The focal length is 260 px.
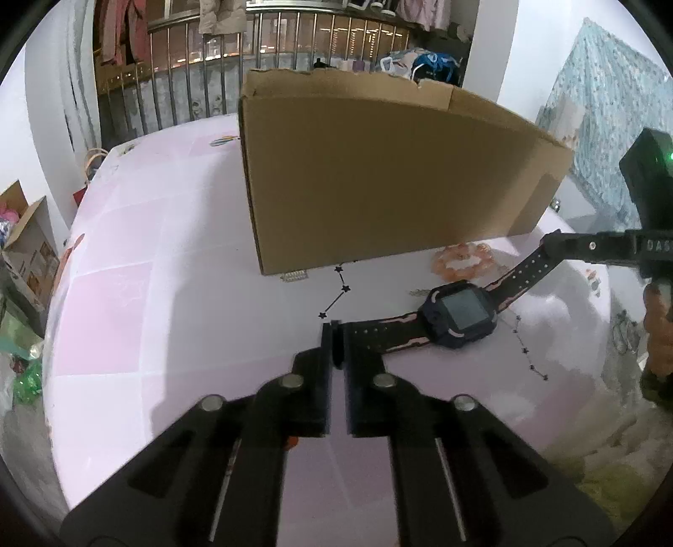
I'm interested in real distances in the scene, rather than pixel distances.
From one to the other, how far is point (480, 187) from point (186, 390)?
0.234m

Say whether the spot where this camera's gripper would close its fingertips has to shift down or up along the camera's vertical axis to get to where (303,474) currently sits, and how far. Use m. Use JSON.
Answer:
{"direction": "down", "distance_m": 0.063}

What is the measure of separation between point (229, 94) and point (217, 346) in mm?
2276

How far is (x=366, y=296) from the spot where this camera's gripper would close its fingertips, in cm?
4.5

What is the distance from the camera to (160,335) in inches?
5.17

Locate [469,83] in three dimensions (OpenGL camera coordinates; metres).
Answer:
(0.735, 1.039, -1.034)

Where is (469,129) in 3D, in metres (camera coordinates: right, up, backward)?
(0.078, 0.083, -0.124)

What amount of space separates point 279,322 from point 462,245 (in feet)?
0.536

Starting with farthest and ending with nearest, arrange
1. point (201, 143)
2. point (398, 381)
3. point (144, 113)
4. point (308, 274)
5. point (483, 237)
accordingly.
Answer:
point (144, 113), point (201, 143), point (483, 237), point (308, 274), point (398, 381)

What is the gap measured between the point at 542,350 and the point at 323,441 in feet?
0.559

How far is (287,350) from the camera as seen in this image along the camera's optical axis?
0.451ft

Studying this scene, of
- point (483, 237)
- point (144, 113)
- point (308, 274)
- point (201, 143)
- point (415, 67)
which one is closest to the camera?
point (308, 274)

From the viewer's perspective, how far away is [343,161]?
0.122 m

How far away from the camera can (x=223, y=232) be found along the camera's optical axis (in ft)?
0.645

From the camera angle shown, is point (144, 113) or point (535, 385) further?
point (144, 113)

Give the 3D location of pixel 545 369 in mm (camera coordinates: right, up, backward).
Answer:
(153, -75, -135)

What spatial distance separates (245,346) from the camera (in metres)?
0.136

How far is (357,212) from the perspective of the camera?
151mm

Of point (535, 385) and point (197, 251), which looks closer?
point (535, 385)

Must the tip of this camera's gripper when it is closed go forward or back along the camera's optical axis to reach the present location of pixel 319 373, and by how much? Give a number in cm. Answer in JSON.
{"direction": "back", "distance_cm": 4.6}

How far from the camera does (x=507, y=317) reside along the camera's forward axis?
164 mm

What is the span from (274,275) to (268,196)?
6.3 cm

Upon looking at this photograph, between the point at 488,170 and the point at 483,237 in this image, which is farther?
the point at 483,237

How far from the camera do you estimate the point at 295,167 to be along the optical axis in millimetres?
117

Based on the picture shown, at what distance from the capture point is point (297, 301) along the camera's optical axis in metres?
0.160

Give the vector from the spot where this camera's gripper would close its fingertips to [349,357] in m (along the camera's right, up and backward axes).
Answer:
(0.004, 0.001, 0.037)

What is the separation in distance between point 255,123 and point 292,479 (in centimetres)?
16.3
